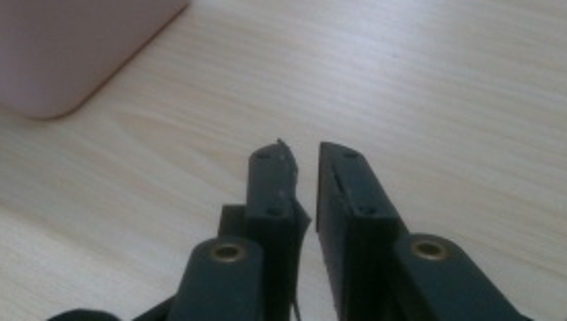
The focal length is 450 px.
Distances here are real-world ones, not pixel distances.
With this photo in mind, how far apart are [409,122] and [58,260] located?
6.98 inches

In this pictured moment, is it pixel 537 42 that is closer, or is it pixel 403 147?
pixel 403 147

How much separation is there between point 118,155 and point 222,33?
11.0cm

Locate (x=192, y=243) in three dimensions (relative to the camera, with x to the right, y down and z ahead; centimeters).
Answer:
(-3.8, 3.4, 18.2)

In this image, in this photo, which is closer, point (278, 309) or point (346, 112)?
point (278, 309)

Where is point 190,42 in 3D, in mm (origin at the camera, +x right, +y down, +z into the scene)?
(-57, -72, 267)

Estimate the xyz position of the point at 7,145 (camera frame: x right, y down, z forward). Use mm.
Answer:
(-133, -7, 208)

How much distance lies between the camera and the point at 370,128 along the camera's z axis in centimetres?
23.1

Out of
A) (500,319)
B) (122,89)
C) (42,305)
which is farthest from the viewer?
(122,89)

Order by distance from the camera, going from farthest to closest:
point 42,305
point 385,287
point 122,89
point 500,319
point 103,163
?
point 122,89, point 103,163, point 42,305, point 385,287, point 500,319

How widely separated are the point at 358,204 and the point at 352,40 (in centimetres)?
21.9

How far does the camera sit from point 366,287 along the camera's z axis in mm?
79

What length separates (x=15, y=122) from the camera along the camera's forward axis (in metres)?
0.22

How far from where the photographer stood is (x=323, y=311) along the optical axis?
0.17 m

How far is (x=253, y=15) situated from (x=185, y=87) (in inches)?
3.23

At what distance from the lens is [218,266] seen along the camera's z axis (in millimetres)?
67

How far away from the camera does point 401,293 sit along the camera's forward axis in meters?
0.07

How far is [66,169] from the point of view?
7.91 inches

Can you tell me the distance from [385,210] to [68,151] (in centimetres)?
17.7

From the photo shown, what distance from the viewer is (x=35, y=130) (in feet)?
0.70

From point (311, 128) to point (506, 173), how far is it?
0.313 feet

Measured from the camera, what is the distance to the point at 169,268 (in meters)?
0.17

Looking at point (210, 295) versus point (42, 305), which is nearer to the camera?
point (210, 295)
